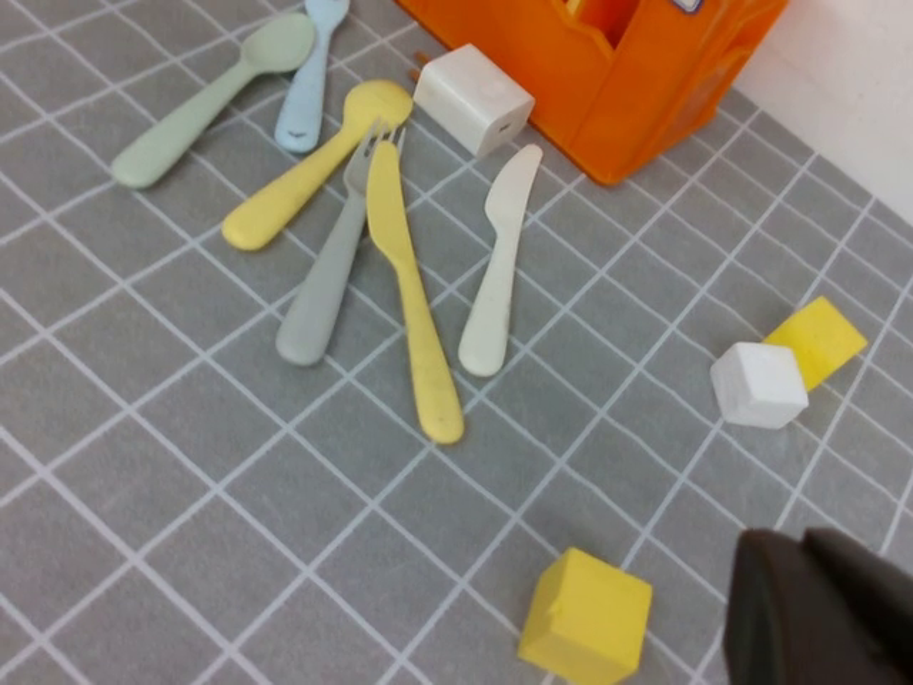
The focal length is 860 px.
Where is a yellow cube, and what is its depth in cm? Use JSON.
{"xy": [585, 622], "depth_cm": 32.2}
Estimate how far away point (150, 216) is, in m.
0.408
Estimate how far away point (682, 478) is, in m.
0.419
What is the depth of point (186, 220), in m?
0.412
